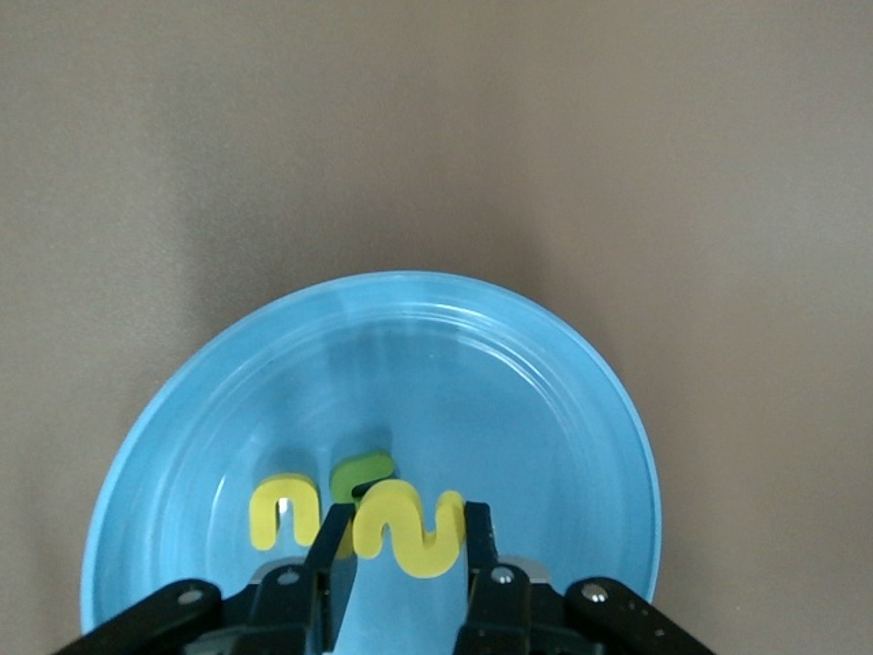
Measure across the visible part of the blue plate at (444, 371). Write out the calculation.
True span ≈ 17.7 cm
Opposite edges: (116, 458), (642, 428)
Apparent span = √((642 - 116)² + (458 - 428)²) = 527 px
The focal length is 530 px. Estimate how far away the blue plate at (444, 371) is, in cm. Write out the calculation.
Depth = focal length · true span / apparent span = 530 · 17.7 / 527 = 17.8 cm
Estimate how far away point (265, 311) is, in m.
0.165
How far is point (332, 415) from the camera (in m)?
0.189
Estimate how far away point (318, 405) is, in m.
0.188
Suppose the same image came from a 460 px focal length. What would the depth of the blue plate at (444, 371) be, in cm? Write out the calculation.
Depth = focal length · true span / apparent span = 460 · 17.7 / 527 = 15.4 cm
